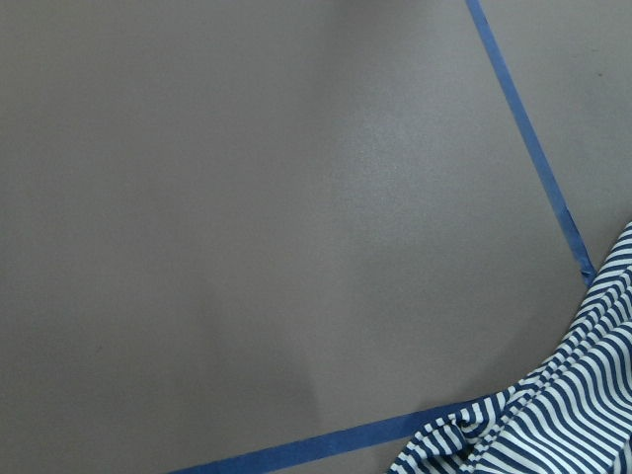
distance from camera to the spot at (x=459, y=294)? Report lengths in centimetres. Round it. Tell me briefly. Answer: Around 25 centimeters.
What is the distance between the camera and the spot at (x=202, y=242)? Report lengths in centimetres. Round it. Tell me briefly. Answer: About 24 centimeters from the camera.
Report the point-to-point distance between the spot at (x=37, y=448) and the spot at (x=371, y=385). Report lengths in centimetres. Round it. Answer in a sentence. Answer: I'd say 15 centimeters.
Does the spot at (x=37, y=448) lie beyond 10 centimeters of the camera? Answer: yep
